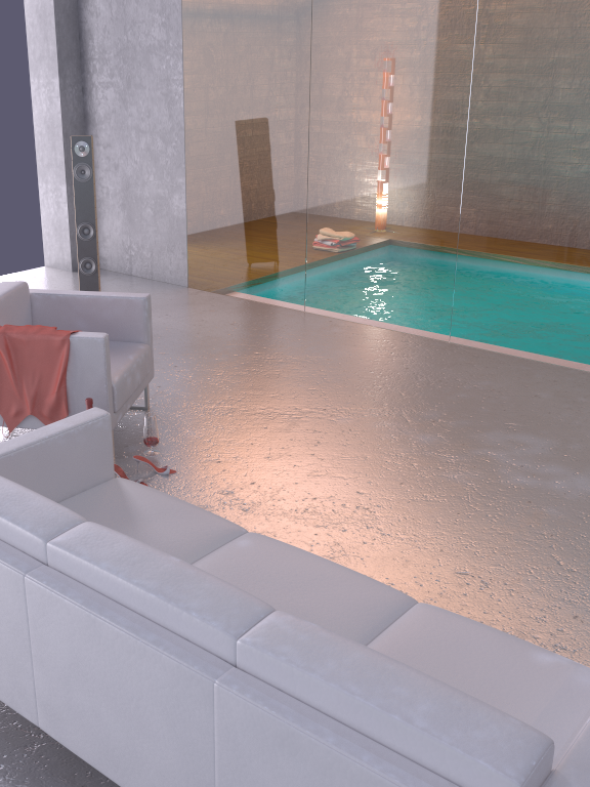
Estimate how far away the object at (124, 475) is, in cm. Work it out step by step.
Opposite edges: (114, 465), (147, 485)
Real span ≈ 20.1 cm
Span in the image = √((147 - 114)² + (485 - 465)²) = 39 px
Focal length ≈ 910 px
Distance from the camera = focal length · real span / span in the image = 910 · 20.1 / 39 = 469.0 cm
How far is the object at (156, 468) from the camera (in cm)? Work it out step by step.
Opposite edges: (133, 456), (175, 473)
Real span ≈ 24.3 cm
Span in the image = √((175 - 133)² + (473 - 456)²) = 45 px
Distance from the camera = focal length · real span / span in the image = 910 · 24.3 / 45 = 491.4 cm
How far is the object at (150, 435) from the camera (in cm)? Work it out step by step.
Opposite edges: (148, 412), (148, 454)
Real span ≈ 23.5 cm
Span in the image = 454 - 412 = 42 px
Distance from the camera = focal length · real span / span in the image = 910 · 23.5 / 42 = 509.2 cm
